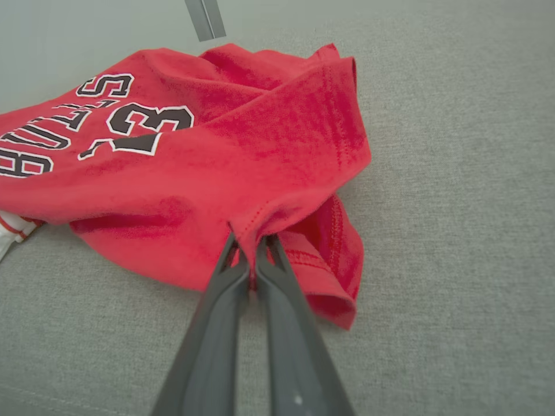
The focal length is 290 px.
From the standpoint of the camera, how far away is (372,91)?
0.234 m

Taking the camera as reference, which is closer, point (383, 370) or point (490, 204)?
point (383, 370)

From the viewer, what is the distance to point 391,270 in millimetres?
150

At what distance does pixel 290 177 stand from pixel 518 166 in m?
0.125

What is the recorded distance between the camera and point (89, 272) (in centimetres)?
17.9

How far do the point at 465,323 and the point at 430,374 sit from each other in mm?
27

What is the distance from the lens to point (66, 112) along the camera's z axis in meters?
0.242

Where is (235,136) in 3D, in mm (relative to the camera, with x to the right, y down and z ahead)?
(-27, -47, 184)

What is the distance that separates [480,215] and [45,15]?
999 mm

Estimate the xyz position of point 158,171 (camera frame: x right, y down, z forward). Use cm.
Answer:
(-7.8, -2.4, 17.9)

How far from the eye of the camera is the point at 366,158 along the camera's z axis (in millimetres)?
163

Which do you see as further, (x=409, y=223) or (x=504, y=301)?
(x=409, y=223)

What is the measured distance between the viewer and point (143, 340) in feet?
0.489

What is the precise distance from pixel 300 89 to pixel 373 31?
19.7cm

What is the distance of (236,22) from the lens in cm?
67.4

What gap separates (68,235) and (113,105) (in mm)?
129

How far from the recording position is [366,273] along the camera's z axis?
0.151 metres

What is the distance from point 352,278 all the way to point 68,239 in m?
0.203

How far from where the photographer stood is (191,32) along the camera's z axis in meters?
0.694

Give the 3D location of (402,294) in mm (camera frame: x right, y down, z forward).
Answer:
(59, 41, 143)

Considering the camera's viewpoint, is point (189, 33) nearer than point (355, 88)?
No

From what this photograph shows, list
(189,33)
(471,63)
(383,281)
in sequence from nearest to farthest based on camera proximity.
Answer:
(383,281)
(471,63)
(189,33)

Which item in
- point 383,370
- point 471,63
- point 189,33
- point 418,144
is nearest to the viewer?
point 383,370
